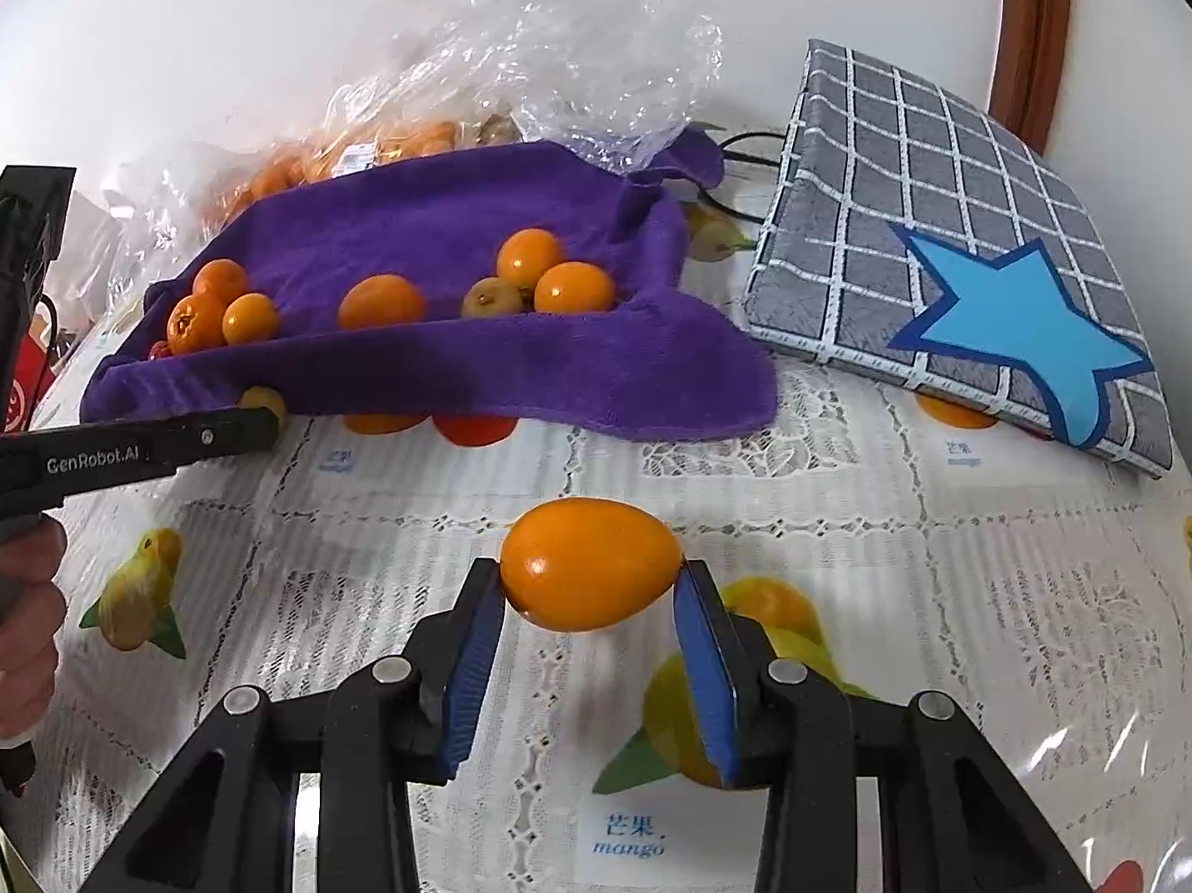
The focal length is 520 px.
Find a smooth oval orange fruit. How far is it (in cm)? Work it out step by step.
Location: (581, 562)
Opposite edges: (501, 564), (680, 564)
Span in the image = 680 - 501 = 179 px
True span ≈ 4.1 cm
Depth = focal length · true span / span in the image = 520 · 4.1 / 179 = 11.9 cm
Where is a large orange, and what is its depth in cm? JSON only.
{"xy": [381, 299], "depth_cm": 20.6}
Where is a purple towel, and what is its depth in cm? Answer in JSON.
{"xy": [660, 367], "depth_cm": 16.6}
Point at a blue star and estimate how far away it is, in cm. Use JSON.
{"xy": [1006, 310], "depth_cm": 17.9}
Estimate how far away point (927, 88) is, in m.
0.26
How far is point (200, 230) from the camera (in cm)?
35.5
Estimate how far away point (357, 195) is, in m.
0.33
